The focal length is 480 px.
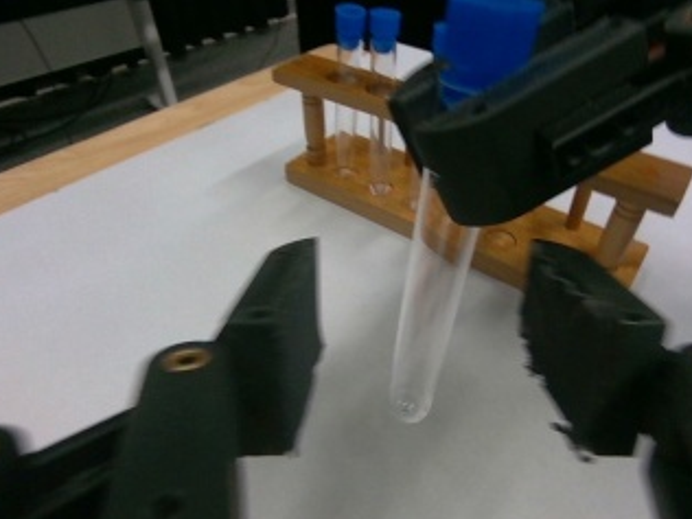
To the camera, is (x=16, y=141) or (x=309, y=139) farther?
(x=16, y=141)

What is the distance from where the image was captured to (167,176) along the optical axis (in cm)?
37.2

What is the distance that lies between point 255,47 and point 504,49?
2444 millimetres

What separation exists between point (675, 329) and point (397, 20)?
0.23m

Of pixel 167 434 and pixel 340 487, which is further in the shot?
pixel 340 487

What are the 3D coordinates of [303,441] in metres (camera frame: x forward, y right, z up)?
(0.213, -0.019, -0.081)

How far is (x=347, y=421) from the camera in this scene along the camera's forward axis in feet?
0.72

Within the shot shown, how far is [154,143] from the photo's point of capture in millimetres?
451

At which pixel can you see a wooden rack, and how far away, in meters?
(572, 233), 0.285 meters

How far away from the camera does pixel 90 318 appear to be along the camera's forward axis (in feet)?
0.89

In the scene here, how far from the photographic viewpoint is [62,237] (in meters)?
0.32

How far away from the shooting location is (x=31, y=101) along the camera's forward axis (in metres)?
1.90

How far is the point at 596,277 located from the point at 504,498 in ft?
0.47

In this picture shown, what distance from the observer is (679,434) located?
6.3cm

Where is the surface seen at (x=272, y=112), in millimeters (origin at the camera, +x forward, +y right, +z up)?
(445, -67, 135)

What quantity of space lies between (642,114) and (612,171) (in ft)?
0.49

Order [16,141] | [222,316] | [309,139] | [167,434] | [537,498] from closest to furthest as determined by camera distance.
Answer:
[167,434], [537,498], [222,316], [309,139], [16,141]

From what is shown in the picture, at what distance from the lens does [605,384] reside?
7.2 centimetres

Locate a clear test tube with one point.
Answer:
(430, 316)
